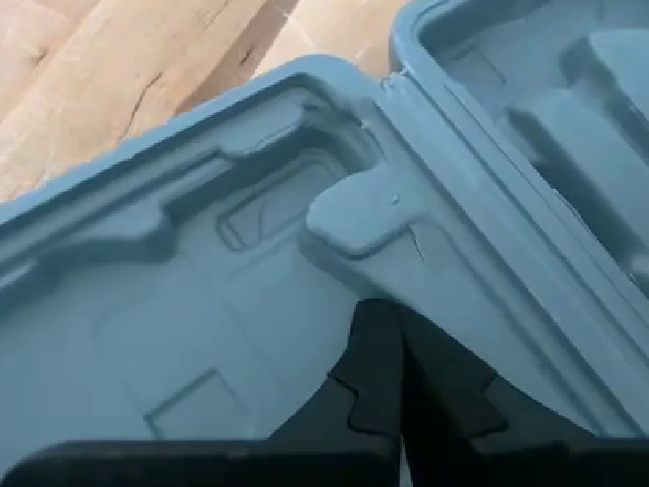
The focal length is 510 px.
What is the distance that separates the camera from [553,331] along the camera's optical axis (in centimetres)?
10.1

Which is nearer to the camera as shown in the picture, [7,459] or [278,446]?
[278,446]

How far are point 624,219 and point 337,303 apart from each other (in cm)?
7.0

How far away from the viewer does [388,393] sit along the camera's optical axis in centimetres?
6.9

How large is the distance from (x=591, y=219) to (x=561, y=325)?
0.035 m

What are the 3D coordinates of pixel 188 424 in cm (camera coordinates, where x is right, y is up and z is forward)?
(-2.8, -3.8, 10.6)

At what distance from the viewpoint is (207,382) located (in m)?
0.107

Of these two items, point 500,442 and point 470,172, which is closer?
point 500,442

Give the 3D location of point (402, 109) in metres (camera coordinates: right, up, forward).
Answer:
(0.017, 0.029, 0.109)

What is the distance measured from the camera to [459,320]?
10.2 centimetres

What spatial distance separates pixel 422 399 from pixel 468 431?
0.056 ft

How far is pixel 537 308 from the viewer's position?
0.328 ft

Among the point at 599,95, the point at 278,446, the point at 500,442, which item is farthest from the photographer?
the point at 599,95

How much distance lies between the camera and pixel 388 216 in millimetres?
105

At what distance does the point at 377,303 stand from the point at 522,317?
0.030 m

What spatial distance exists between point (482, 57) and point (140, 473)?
0.126 m

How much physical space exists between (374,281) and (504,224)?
2.9 cm

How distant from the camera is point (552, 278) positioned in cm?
10.1

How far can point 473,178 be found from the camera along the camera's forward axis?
0.105 metres

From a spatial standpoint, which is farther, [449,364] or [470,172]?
[470,172]

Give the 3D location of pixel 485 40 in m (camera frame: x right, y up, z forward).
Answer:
(0.042, 0.053, 0.131)

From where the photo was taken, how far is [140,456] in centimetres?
3.4

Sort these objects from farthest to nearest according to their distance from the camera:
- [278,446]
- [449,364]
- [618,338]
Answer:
[618,338], [449,364], [278,446]
